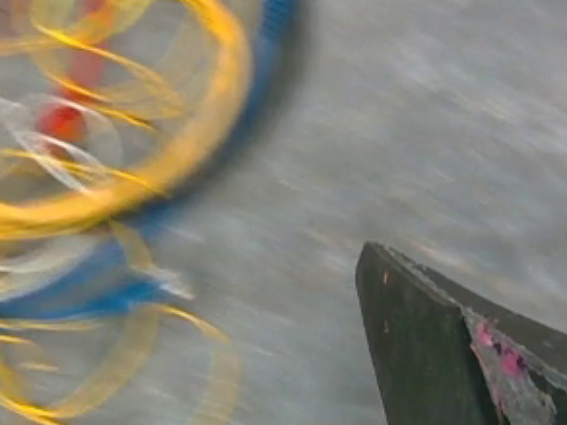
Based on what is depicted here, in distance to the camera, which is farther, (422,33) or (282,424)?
(422,33)

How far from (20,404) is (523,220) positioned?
21.0cm

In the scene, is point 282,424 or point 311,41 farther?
point 311,41

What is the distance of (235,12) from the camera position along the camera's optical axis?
36.0 centimetres

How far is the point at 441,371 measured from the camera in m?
0.12

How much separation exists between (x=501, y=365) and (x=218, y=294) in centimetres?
21.9

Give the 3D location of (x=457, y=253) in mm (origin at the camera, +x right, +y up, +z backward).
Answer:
(63, -15, -299)

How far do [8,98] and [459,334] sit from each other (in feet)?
1.03

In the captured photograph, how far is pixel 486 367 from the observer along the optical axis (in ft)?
0.33

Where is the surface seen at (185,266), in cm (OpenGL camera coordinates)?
(-4.1, -2.3, -31.6)

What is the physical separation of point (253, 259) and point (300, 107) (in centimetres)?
7.1

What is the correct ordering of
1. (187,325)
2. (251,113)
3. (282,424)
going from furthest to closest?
1. (251,113)
2. (187,325)
3. (282,424)

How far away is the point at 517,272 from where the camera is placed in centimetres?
29.3

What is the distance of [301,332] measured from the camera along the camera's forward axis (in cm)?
29.8

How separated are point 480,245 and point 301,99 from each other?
0.10 metres

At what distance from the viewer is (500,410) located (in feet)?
0.32

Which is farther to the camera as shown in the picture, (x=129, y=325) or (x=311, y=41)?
(x=311, y=41)

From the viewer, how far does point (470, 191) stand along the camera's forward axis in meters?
0.31

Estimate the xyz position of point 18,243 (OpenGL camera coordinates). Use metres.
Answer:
(-0.119, -0.014, -0.330)

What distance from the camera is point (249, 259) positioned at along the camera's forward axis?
31.3 cm

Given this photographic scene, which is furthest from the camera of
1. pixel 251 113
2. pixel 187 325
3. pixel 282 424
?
pixel 251 113

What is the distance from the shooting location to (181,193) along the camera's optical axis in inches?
12.95

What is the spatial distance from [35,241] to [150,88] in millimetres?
90
